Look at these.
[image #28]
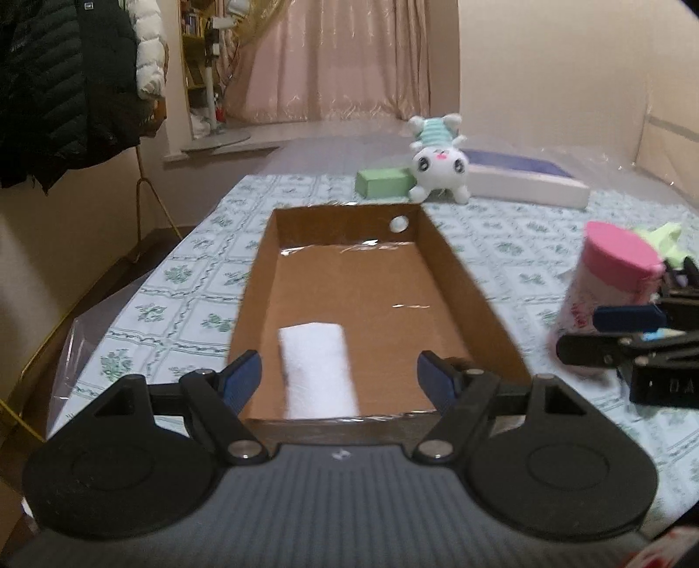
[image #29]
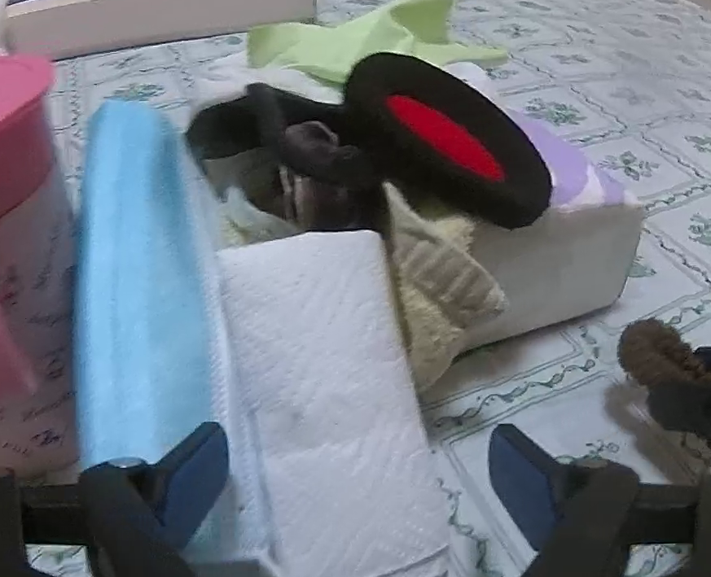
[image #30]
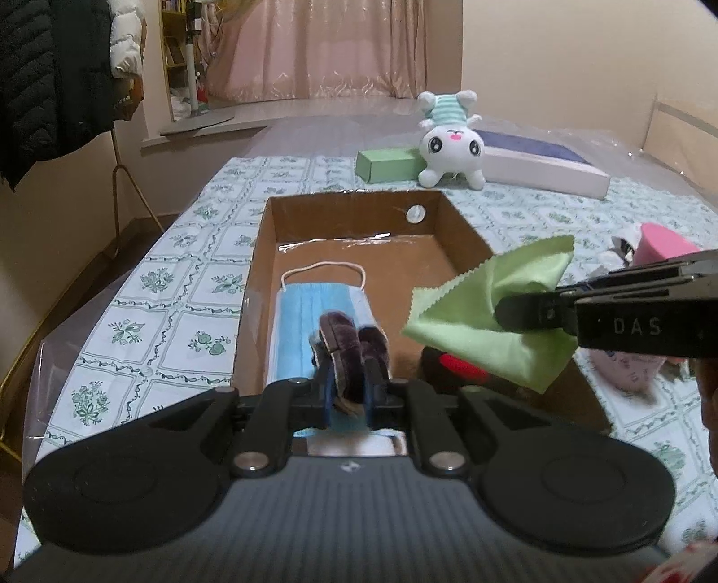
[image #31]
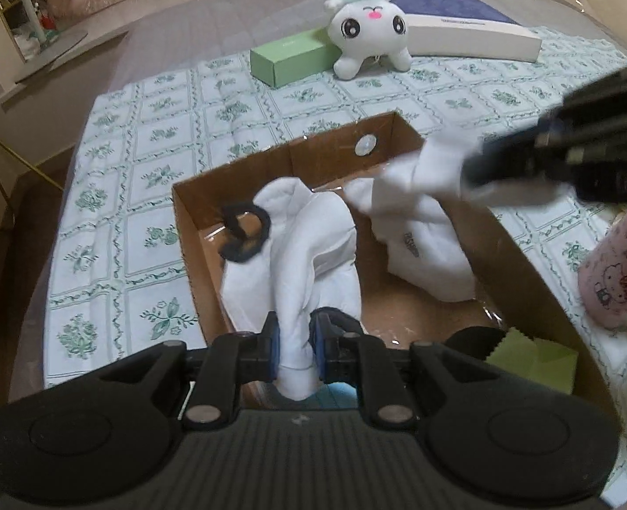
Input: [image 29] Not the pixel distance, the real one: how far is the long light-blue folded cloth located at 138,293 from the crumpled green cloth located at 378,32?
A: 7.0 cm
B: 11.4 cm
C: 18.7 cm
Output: C
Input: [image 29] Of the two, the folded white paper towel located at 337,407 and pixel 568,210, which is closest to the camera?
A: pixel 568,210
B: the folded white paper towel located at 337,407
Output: B
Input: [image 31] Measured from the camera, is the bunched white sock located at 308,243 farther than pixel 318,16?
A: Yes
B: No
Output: B
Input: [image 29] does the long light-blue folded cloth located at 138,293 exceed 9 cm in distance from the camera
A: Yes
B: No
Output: A
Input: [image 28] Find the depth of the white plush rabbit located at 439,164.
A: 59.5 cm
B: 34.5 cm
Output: A
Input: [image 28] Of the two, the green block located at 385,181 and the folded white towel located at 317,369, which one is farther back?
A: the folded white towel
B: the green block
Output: B
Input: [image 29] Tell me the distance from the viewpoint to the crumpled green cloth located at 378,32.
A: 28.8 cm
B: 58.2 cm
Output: A
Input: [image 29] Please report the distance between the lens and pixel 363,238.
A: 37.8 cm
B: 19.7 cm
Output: B
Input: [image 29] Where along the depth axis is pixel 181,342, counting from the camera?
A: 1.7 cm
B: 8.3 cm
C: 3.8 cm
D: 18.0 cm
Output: D
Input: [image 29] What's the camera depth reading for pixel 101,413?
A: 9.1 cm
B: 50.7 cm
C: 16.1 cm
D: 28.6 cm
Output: C
